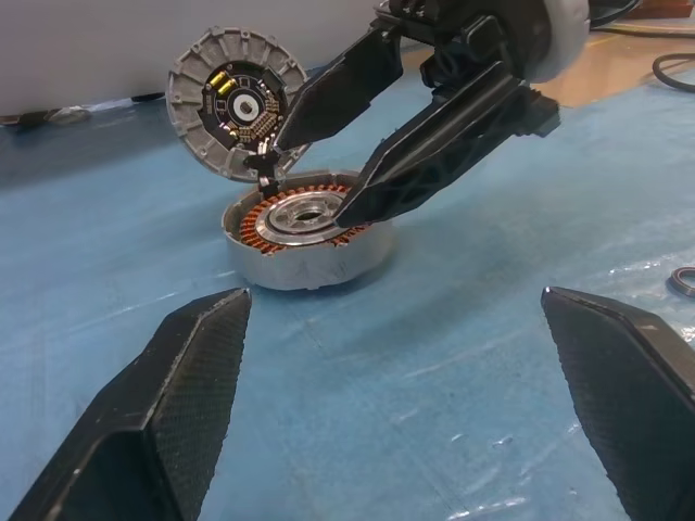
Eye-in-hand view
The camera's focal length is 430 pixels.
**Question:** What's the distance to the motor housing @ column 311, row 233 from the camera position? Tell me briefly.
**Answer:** Approximately 21.7 centimetres.

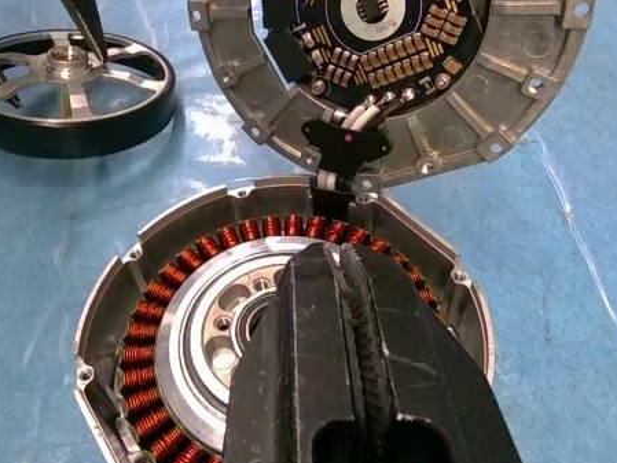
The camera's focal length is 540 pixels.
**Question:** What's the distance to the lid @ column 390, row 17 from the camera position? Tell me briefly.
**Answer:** Approximately 12.8 centimetres.

